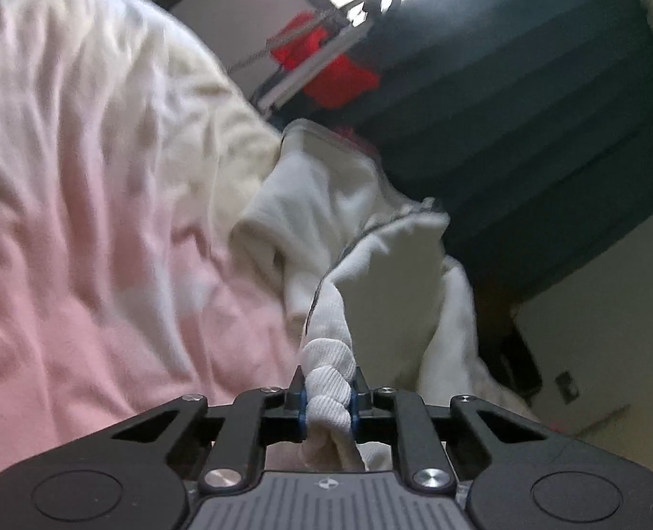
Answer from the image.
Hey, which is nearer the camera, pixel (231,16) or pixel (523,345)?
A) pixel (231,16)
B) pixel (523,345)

A)

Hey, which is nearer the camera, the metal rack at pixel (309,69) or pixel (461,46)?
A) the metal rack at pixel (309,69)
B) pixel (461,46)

A)

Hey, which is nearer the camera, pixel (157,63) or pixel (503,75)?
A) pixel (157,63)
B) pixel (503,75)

A)

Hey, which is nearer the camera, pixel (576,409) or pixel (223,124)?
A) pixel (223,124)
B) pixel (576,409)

A)

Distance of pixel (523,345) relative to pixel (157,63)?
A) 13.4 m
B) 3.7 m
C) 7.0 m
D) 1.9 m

D)

